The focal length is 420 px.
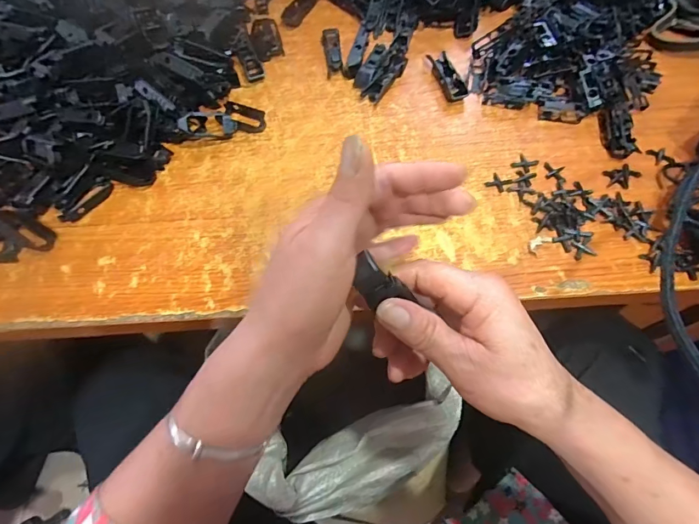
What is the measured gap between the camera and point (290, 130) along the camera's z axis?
1.339 feet

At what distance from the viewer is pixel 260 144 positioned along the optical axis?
400mm

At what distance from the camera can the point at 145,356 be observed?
0.467 meters

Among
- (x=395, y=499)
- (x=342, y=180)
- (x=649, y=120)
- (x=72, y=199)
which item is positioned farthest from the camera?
(x=395, y=499)

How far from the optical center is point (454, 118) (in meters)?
0.409

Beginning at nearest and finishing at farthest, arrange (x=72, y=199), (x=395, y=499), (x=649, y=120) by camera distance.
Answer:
(x=72, y=199) → (x=649, y=120) → (x=395, y=499)

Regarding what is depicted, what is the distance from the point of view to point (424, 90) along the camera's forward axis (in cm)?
42.7

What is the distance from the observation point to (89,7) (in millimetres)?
403

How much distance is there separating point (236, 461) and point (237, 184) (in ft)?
0.777

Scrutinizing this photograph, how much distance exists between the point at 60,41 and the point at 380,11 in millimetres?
319

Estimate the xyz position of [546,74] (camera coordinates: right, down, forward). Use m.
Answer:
(0.198, -0.188, 0.419)

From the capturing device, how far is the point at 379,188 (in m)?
0.237

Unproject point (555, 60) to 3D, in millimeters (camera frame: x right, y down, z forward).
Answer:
(205, -202, 417)

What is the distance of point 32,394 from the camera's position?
52.4 centimetres

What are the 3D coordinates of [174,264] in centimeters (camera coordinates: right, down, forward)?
(-14.4, 0.2, 34.3)

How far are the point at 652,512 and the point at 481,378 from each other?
0.119m

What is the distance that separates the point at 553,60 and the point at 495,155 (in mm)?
128

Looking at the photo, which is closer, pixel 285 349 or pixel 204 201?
pixel 285 349

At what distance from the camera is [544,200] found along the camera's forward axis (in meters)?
0.363

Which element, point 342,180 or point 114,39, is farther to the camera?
point 114,39

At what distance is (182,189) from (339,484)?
318mm

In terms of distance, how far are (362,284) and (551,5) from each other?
411 millimetres
